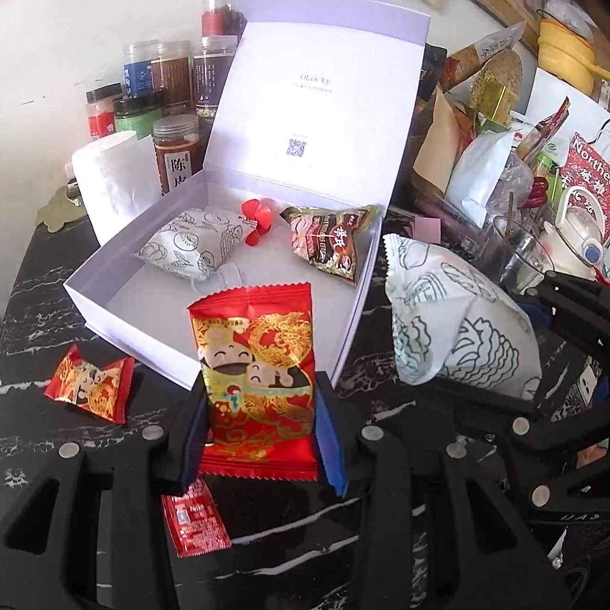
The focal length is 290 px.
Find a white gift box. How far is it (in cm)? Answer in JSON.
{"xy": [312, 121], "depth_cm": 26.7}
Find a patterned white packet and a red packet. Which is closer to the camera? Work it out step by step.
Patterned white packet: pixel (192, 246), depth ~ 25.1 cm
Red packet: pixel (252, 335), depth ~ 11.4 cm
Compare the depths: 11.4 < 25.1
Closer to the camera: red packet
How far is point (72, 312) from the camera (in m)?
0.253
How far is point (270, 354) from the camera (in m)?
0.111
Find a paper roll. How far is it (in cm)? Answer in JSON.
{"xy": [117, 174], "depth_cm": 23.0}
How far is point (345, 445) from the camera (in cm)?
7.3
